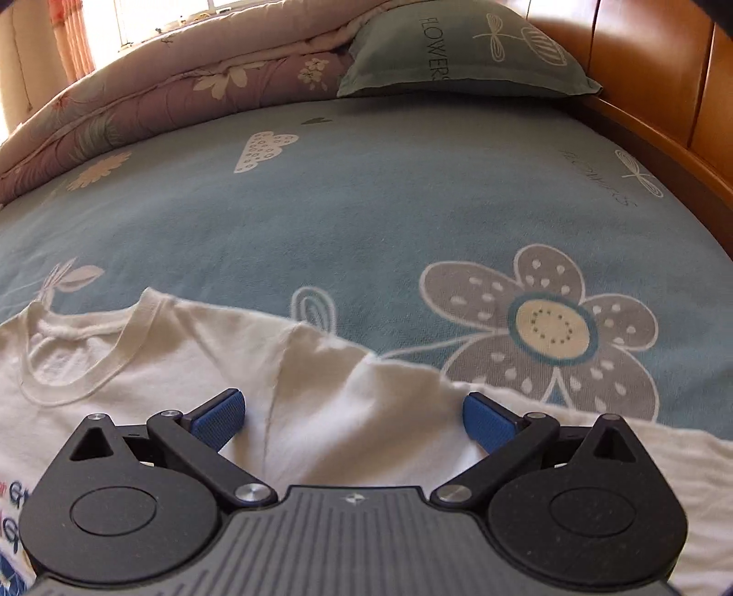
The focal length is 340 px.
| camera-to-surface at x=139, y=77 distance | 48.1 cm |
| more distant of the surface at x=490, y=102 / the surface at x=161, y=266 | the surface at x=490, y=102 |
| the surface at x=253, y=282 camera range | 21.4 cm |
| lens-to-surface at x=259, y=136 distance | 40.7 cm |
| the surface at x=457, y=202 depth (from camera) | 25.9 cm |
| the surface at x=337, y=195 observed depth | 27.6 cm |
